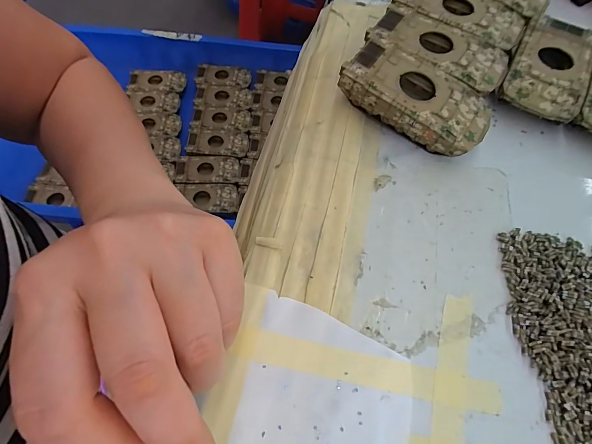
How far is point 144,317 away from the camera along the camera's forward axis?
10.6 centimetres

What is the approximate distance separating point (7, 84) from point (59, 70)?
0.129ft

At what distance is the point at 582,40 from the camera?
263 millimetres

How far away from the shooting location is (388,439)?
0.541 feet

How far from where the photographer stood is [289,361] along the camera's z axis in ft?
0.581

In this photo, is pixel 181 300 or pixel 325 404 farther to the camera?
pixel 325 404

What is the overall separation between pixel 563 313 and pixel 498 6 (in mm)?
236

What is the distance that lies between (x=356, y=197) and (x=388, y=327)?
7.7 cm

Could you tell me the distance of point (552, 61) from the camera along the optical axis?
0.252m

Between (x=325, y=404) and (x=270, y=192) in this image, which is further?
(x=270, y=192)

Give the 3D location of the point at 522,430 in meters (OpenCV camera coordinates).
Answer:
(0.106, 0.098, 0.169)

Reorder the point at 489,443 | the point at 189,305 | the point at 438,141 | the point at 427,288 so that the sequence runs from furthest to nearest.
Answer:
the point at 438,141
the point at 427,288
the point at 489,443
the point at 189,305

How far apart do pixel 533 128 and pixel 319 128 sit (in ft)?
0.498

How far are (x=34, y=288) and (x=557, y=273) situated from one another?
0.239 meters

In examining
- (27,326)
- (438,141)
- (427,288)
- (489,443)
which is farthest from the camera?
(438,141)

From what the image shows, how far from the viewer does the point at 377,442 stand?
164 millimetres

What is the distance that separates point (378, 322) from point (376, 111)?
0.442 feet

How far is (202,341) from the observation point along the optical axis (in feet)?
0.391

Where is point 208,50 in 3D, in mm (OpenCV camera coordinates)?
(-157, -309, 650)

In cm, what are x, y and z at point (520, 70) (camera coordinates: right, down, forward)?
(15.5, -10.4, 24.8)

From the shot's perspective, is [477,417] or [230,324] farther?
[477,417]

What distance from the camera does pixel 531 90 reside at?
0.797ft

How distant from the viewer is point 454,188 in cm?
22.8
